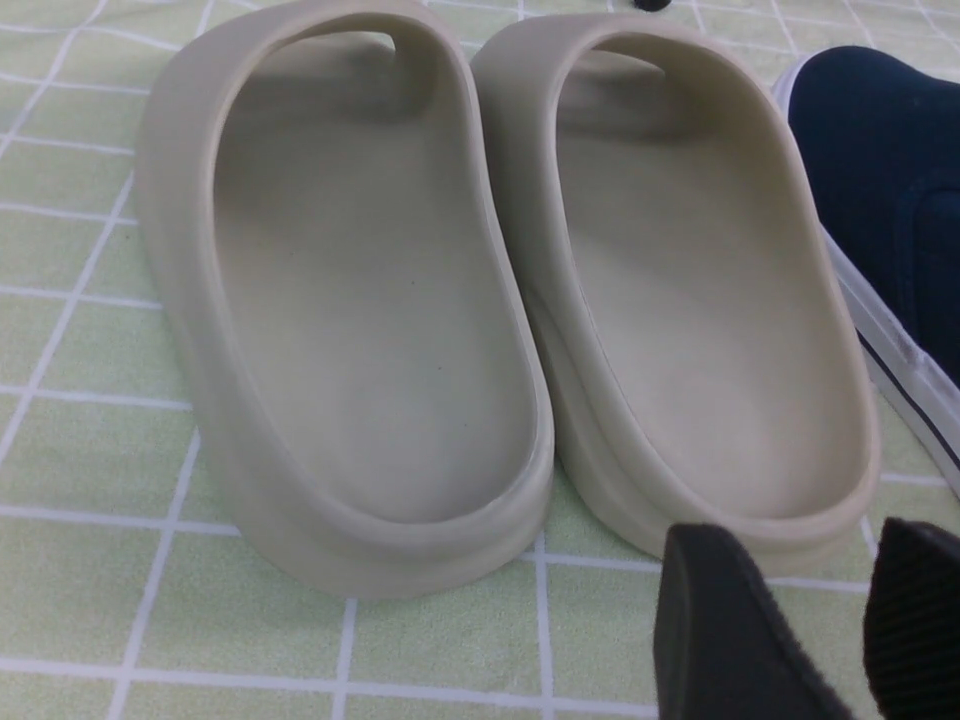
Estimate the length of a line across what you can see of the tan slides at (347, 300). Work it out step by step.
Actual span ≈ 9.9 cm
Endpoints: (176, 341), (509, 262)
Span in pixels = √((509 - 176)² + (341 - 262)²) = 342 px
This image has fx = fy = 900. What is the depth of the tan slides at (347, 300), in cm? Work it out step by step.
Depth = focal length × actual span / span in pixels = 900 × 9.9 / 342 = 26.1 cm
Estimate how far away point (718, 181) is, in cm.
33.1
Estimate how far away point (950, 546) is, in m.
0.105
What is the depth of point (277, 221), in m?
0.317
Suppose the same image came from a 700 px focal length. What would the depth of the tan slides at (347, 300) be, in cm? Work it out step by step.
Depth = focal length × actual span / span in pixels = 700 × 9.9 / 342 = 20.3 cm
